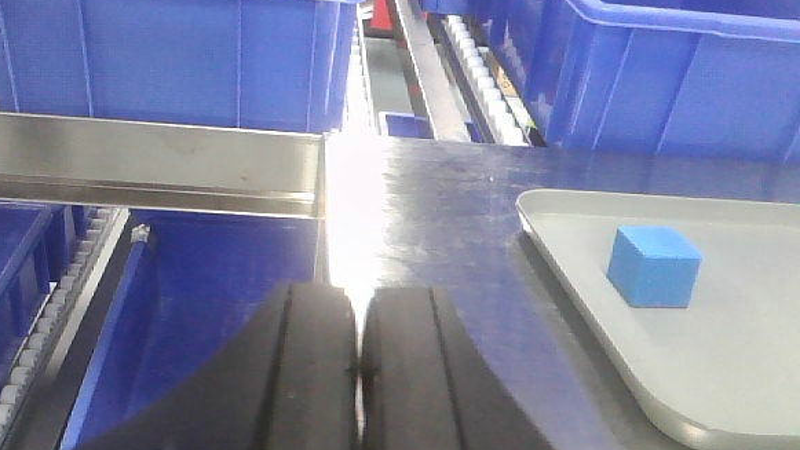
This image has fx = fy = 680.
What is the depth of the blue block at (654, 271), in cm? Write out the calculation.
Real size ≈ 4.8 cm
Opposite edges: (654, 226), (654, 307)
Size in the image = 307 - 226 = 81 px
Distance from the camera = focal length * real size / size in the image = 680 * 4.8 / 81 = 40.3 cm
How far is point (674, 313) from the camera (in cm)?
39.2
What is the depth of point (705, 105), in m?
0.639
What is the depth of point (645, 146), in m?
0.658
